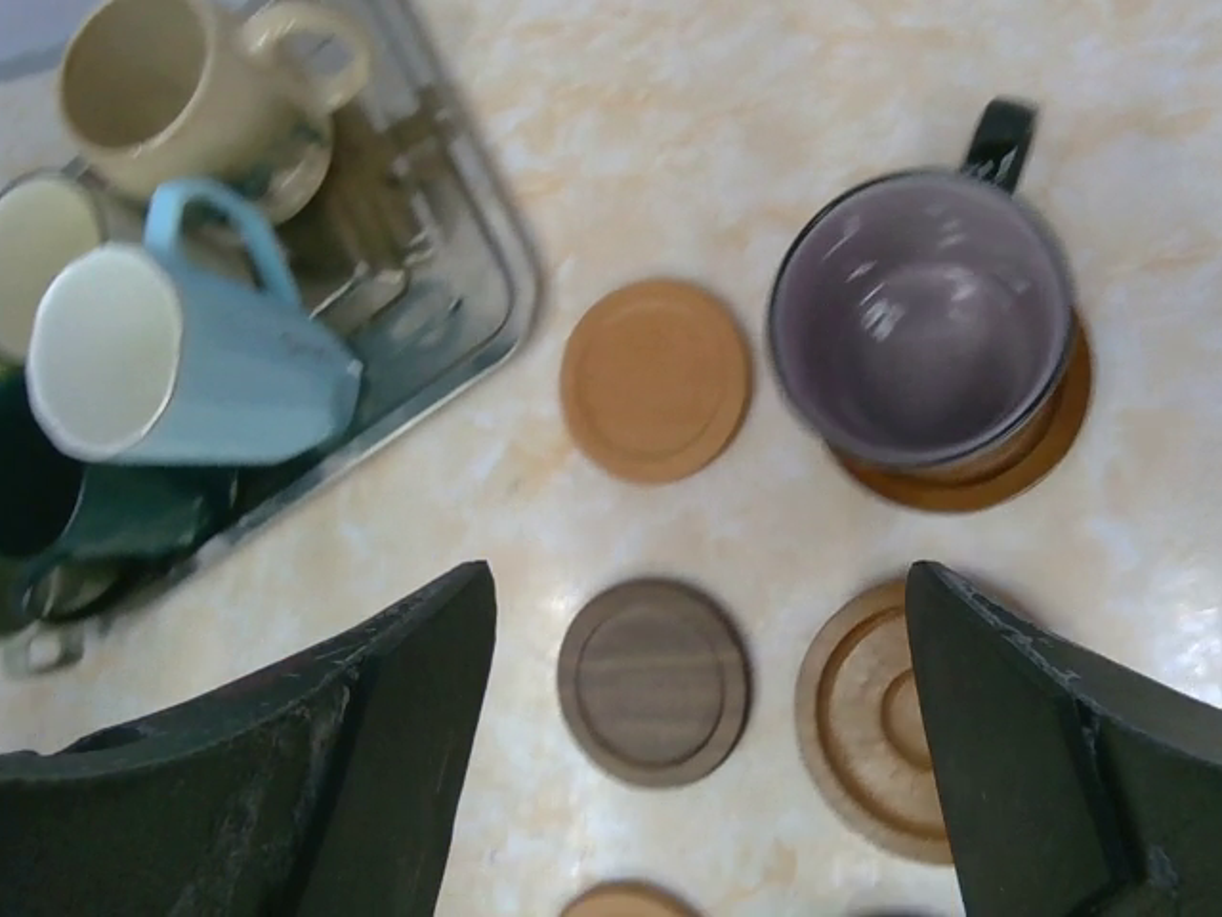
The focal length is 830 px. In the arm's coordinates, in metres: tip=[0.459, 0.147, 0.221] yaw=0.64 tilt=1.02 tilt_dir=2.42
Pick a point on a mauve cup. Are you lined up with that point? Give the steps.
Mauve cup: pixel (921, 316)
Spot straight below the gripper: (861, 571)
Gap right in the image ≈ 0.027 m
Gap up in the image ≈ 0.100 m
Image right, in the arm's axes = (cos(yaw), sin(yaw)) = (cos(0.64), sin(0.64)) = (0.802, 0.597)
Image up, in the arm's axes = (-sin(yaw), cos(yaw)) = (-0.597, 0.802)
Move = gap right × image right + gap up × image up = 0.027 × (0.802, 0.597) + 0.100 × (-0.597, 0.802) = (-0.038, 0.096) m
Goal = tip + move = (0.459, 0.147) + (-0.038, 0.096) = (0.421, 0.243) m
Length of the move = √((-0.038)² + 0.096²) = 0.103 m
Lined up (within 0.02 m)? 0.103 ≥ 0.02, so no
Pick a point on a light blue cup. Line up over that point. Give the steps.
Light blue cup: pixel (184, 367)
Spot straight below the gripper: (861, 571)
Gap right in the image ≈ -0.237 m
Gap up in the image ≈ 0.075 m
Image right, in the arm's axes = (cos(yaw), sin(yaw)) = (cos(0.64), sin(0.64)) = (0.802, 0.597)
Image up, in the arm's axes = (-sin(yaw), cos(yaw)) = (-0.597, 0.802)
Move = gap right × image right + gap up × image up = -0.237 × (0.802, 0.597) + 0.075 × (-0.597, 0.802) = (-0.235, -0.081) m
Goal = tip + move = (0.459, 0.147) + (-0.235, -0.081) = (0.224, 0.066) m
Length of the move = √((-0.235)² + (-0.081)²) = 0.249 m
Lined up before the move (within 0.02 m)? 0.249 ≥ 0.02, so no
